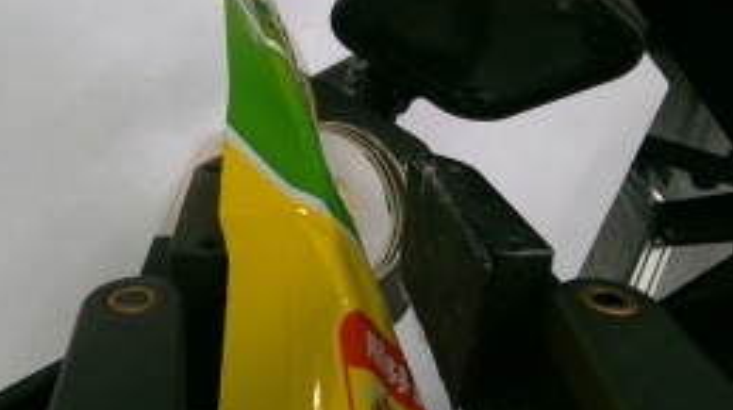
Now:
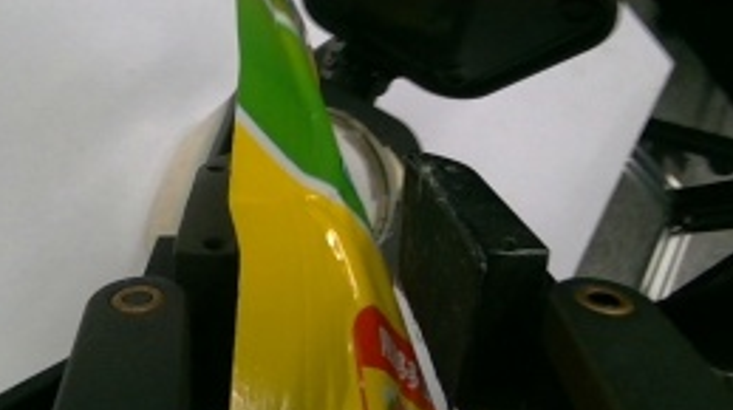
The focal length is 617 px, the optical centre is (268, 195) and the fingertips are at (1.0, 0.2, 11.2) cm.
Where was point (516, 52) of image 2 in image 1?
[537, 78]
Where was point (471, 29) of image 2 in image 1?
[489, 54]
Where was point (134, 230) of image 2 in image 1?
[145, 234]
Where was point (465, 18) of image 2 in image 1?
[484, 43]
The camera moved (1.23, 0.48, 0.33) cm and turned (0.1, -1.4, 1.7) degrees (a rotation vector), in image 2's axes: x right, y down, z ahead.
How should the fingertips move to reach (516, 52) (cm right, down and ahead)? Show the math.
Match in image 1: (537, 78)
Lens distortion: small
Corrected for the turn = (537, 78) rotated by (-0.1, 1.4, -1.7) degrees = (551, 70)
Shift in x = 551 - 516 = 35 px
Pixels from centre = 551 - 268 = 283 px
Depth = (focal length × move right - pixels from centre × move ahead) / shift = (617 × 1.23 - 283 × 0.33) / 35 = (758.91 - 93.39) / 35 = 665.52 / 35 = 19.0 cm
Right of the camera = (x - centre x) × depth / focal length = (516 - 268) × 19.0 / 617 = 7.6 cm
Down from the camera = (y - centre y) × depth / focal length = (52 - 195) × 19.0 / 617 = -4.4 cm
Offset = (right, down, depth) - fingertips = (7.6, -4.4, 19.0) - (1.0, 0.2, 11.2) = (6.6, -4.6, 7.8) cm
Would the fingertips close on that exact spot? no
